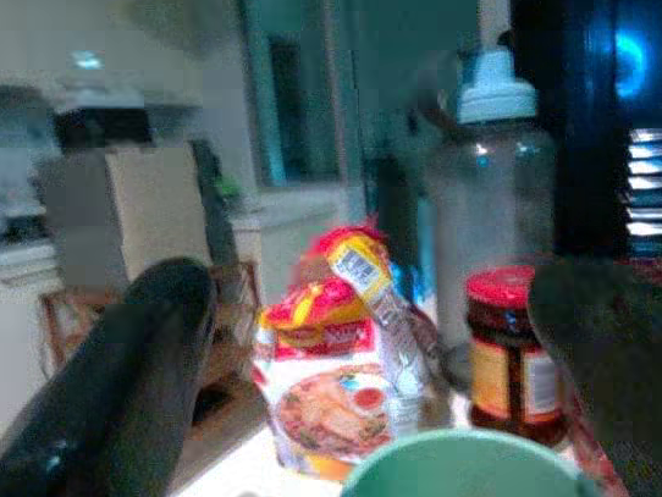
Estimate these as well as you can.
**Check which of the round pale green mug at (469, 491) and the red lid at (502, 285) is farther from the camera. Tell me briefly.**
It would be the red lid.

**Looking at this photo, what's the depth of the point at (320, 391)? Give it in cm. Tell me briefly.**
29.5 cm, roughly.

**Quick sanity check: the point at (323, 309) more than 16 cm out from the camera?**
yes

**Along the viewing direction, how far away is the point at (558, 303)? Give it in cm. Tell me briefly.**
It's 8.8 cm away.

**i need the depth for the point at (478, 83)
Give it in cm. Tell me briefly.**
33.2 cm or so.

**Check: the point at (343, 286) nearer than 40 cm to camera?**
yes

**Is the point at (404, 417) at less than 37 cm from the camera?**
yes

**Please give distance of the round pale green mug at (469, 491) from the red lid at (502, 285). Give it in cm. Tell me briefly.**
It comes to 14.1 cm.

